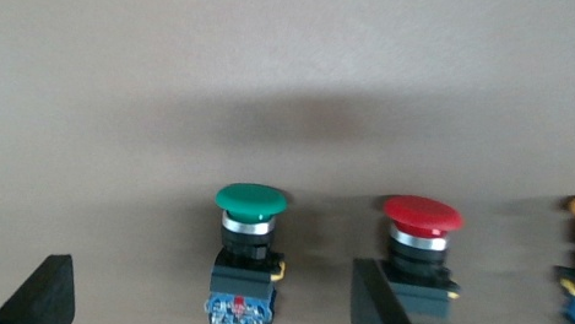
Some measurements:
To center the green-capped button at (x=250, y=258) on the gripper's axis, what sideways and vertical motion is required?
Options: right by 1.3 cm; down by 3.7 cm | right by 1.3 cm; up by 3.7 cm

right by 1.3 cm; down by 3.7 cm

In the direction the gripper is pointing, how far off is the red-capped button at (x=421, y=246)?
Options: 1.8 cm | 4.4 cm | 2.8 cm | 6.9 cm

6.9 cm

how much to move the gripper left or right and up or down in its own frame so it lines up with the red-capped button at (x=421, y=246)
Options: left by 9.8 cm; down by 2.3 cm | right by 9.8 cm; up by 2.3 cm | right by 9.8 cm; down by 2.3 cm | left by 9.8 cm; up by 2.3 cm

right by 9.8 cm; down by 2.3 cm

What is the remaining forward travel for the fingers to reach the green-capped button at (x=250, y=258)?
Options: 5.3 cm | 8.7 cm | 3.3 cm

8.7 cm

